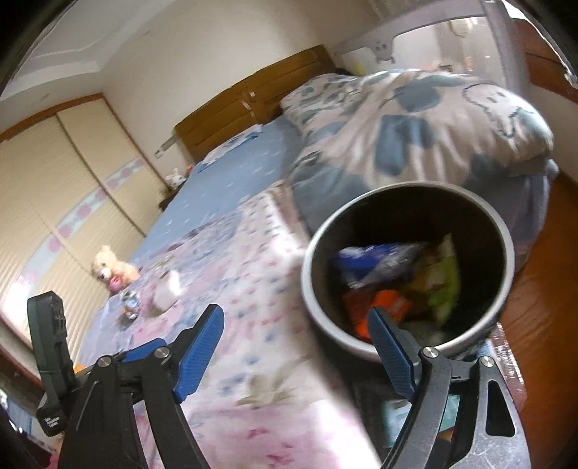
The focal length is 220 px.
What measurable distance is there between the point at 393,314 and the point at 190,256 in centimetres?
39.5

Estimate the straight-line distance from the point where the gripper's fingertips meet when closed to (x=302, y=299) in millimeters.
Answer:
93

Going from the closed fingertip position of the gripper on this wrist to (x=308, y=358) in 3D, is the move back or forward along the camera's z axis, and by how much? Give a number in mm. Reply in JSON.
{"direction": "forward", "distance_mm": 38}

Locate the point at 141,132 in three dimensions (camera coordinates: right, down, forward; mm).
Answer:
(-1788, -1353, 1889)

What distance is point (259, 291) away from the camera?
0.25 m

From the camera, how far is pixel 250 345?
0.20 metres

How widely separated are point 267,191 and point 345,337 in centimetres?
37.1

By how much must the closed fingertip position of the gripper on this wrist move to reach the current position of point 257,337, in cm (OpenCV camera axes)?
(-3.7, 5.2, 7.6)

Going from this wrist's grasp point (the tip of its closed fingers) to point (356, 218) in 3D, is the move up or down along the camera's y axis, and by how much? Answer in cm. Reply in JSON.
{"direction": "up", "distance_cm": 7.2}

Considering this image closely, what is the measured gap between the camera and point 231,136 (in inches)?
79.31

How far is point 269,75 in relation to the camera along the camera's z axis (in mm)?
1657

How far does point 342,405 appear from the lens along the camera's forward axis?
0.14m

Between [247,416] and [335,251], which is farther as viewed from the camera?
[335,251]

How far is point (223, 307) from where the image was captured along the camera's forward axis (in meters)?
0.26

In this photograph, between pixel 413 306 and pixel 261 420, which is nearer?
pixel 261 420

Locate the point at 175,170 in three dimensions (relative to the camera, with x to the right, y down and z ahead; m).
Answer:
(-1.317, -0.853, 2.115)

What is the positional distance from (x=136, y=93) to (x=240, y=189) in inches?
90.69

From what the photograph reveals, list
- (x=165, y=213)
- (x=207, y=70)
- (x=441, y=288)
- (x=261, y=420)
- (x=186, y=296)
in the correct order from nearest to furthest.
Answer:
(x=261, y=420) < (x=441, y=288) < (x=186, y=296) < (x=165, y=213) < (x=207, y=70)

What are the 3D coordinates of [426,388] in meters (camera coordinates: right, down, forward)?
(0.043, 0.046, 0.052)

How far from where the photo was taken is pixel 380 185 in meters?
0.28

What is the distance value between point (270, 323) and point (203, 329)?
130 mm

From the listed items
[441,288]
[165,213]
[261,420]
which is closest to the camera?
[261,420]

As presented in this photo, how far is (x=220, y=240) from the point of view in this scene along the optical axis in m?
0.40

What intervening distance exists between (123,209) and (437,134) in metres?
2.36

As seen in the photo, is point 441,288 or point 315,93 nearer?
point 441,288

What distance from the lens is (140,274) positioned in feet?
2.26

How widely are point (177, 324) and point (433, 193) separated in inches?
15.17
